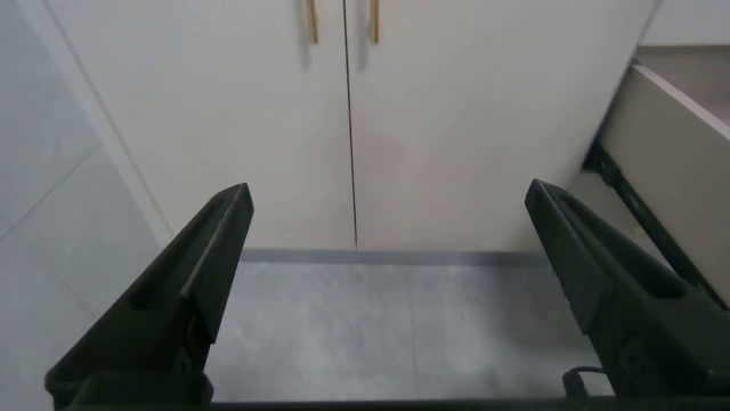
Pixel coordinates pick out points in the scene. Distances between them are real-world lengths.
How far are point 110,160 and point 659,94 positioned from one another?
90.1 centimetres

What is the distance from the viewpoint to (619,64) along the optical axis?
547mm

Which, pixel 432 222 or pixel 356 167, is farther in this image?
pixel 432 222

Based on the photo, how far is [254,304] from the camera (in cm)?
89.7

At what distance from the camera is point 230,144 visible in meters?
0.659

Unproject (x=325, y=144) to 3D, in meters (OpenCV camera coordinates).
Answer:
(-0.068, -0.118, 0.658)

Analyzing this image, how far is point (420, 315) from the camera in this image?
2.841 ft

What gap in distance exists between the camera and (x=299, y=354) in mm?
802

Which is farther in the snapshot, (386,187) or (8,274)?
(386,187)

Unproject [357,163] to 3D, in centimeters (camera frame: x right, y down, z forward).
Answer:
(-1.2, -8.8, 68.5)

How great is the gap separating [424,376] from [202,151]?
619mm

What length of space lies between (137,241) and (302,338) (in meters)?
0.407

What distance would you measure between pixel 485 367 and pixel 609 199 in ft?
1.383

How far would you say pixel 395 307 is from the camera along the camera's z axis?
88.6cm

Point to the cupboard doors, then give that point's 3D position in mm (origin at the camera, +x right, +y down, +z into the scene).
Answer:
(456,109), at (151, -166, 604)

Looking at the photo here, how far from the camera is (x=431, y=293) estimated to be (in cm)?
90.8

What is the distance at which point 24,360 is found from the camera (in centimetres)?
53.5

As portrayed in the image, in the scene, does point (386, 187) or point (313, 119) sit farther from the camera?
point (386, 187)
